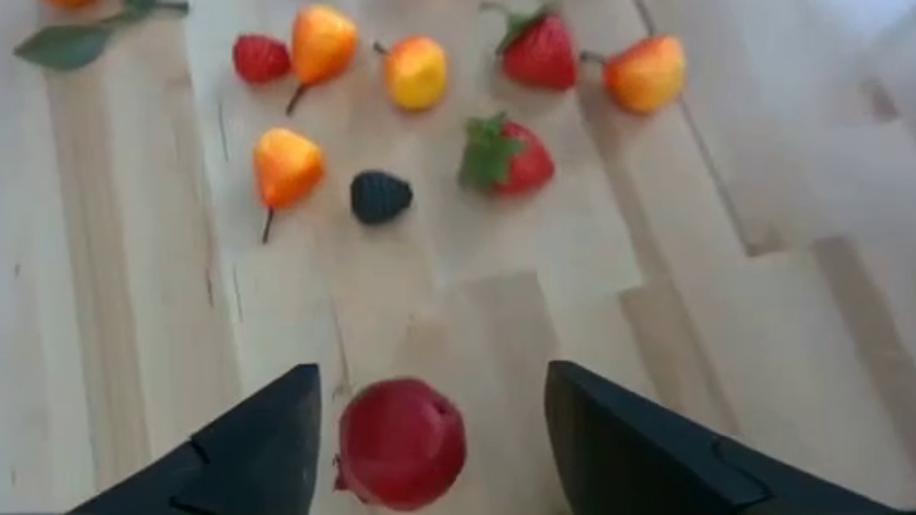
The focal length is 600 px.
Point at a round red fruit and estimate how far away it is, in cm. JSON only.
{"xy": [401, 446], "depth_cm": 20.3}
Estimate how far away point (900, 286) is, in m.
0.24
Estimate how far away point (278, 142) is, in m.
0.26
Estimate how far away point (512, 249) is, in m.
0.26
